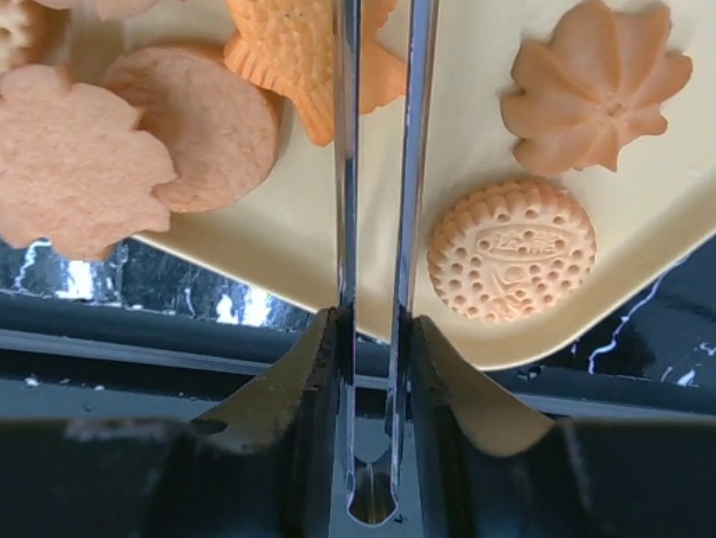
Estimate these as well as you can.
Input: What is the Euclidean distance between the point at (201, 453) and the point at (172, 140) (cm)? No need to be exact. Return JSON.
Output: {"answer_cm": 9}
Input: Estimate the distance from the camera to the point at (172, 140). (Unit: cm) No need to be exact. Return JSON.
Output: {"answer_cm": 12}
Input: More than 5.2 centimetres between the camera and the point at (673, 513)? Return JSON.
Output: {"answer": false}
Input: Compare the depth of the point at (365, 378) and the point at (677, 308); which is closer to the camera? Return JSON.
Output: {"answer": "point at (677, 308)"}
Input: How much distance lies between the point at (677, 308) and the point at (191, 17), point to point (cm)? No need to be exact. Return JSON.
Output: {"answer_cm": 18}
Input: Is the point at (534, 466) located more distant from the camera compared to the point at (191, 17)? Return JSON.
Output: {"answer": false}
Input: Tell me how far into the scene the point at (201, 453) sits, measured from the camera. (Unit: cm) No need to be exact. Return JSON.
Output: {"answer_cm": 4}
